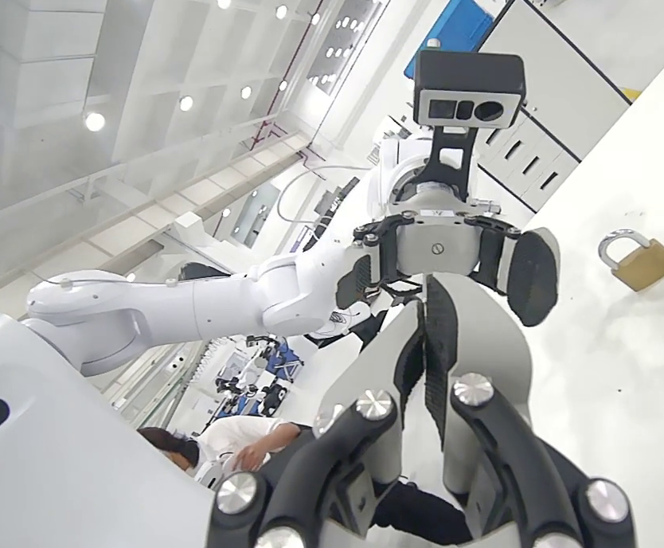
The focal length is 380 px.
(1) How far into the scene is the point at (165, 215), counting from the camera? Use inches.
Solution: approximately 209.9 in
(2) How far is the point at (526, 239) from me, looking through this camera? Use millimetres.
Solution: approximately 212 mm
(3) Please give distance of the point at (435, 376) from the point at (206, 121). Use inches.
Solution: approximately 244.5 in
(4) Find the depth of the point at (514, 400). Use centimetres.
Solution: approximately 8.3 cm
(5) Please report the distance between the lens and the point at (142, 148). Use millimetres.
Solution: approximately 4942 mm
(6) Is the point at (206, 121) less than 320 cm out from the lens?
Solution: no
